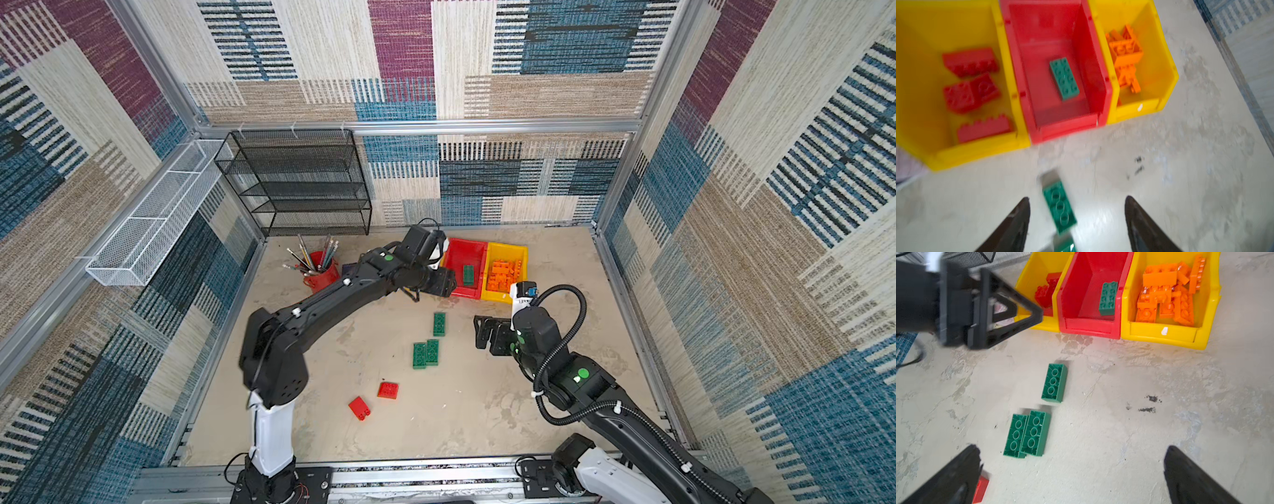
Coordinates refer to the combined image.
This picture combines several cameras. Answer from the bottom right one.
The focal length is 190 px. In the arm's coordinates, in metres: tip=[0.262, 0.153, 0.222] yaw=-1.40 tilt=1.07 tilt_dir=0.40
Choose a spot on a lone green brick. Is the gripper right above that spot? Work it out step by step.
Lone green brick: pixel (1054, 383)
Where the gripper would land: (1127, 472)
Offset right in the picture ≈ -0.104 m
Offset up in the picture ≈ 0.128 m
Picture right, in the arm's axes = (cos(yaw), sin(yaw)) = (cos(-1.40), sin(-1.40)) = (0.170, -0.985)
Picture up, in the arm's axes = (-sin(yaw), cos(yaw)) = (0.985, 0.170)
Move = offset right × picture right + offset up × picture up = -0.104 × (0.170, -0.985) + 0.128 × (0.985, 0.170) = (0.108, 0.124) m
New position = tip + move = (0.262, 0.153) + (0.108, 0.124) = (0.370, 0.277) m
Length of the move = √(0.108² + 0.124²) = 0.164 m
Lined up (within 0.02 m)? 0.164 ≥ 0.02, so no
